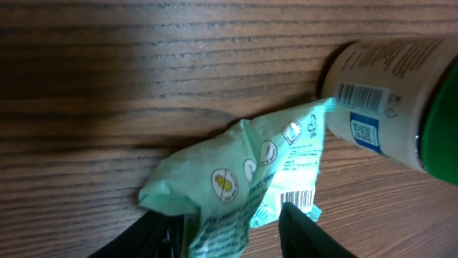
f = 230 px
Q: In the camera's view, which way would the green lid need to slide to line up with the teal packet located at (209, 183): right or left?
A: left
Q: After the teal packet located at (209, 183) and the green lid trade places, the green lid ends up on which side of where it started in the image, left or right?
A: left
